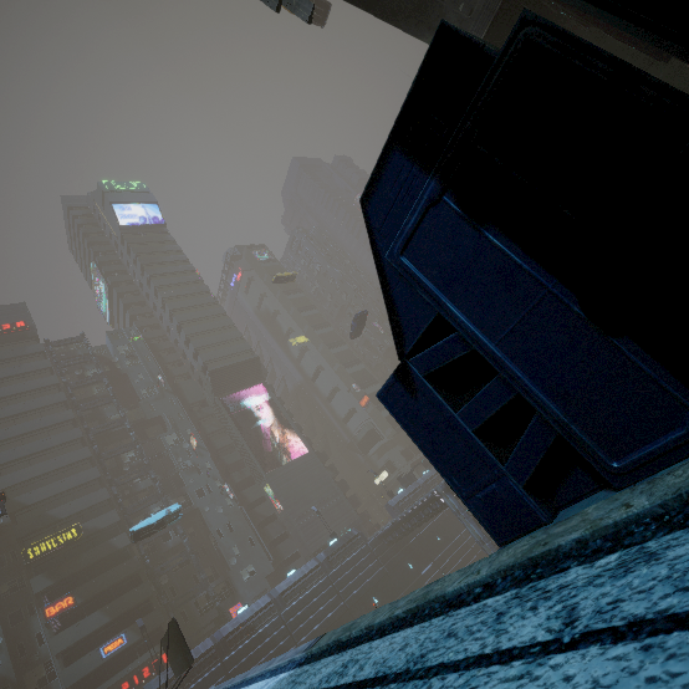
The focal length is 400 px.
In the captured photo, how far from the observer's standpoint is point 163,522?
33426 mm

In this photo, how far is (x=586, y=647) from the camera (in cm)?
95

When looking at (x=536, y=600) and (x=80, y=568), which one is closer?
(x=536, y=600)

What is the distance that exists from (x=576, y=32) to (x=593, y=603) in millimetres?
24116

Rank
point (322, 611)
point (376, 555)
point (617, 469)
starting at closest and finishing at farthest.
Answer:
point (617, 469) < point (322, 611) < point (376, 555)

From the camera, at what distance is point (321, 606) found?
37.4 m

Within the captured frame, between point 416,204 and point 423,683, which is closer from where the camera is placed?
point 423,683

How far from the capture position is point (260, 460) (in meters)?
77.8

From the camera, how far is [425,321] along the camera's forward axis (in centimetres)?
231

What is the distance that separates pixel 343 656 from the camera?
8.86ft

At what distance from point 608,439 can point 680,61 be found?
59.4ft

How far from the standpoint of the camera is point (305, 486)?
57147mm

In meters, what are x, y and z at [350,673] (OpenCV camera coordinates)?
(0.03, 1.83, 2.12)

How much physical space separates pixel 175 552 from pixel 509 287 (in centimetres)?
5683

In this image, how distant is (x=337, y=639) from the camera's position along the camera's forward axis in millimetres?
3167

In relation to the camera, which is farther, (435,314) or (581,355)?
(435,314)

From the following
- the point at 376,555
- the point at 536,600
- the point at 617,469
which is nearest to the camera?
the point at 536,600

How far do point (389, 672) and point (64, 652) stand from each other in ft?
165

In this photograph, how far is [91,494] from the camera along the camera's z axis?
4415cm

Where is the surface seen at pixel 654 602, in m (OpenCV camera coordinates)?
(0.73, 0.61, 0.93)

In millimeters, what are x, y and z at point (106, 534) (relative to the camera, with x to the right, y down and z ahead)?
(-26611, 21226, 42419)

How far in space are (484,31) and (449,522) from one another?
49417mm

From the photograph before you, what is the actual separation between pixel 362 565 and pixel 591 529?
151 ft
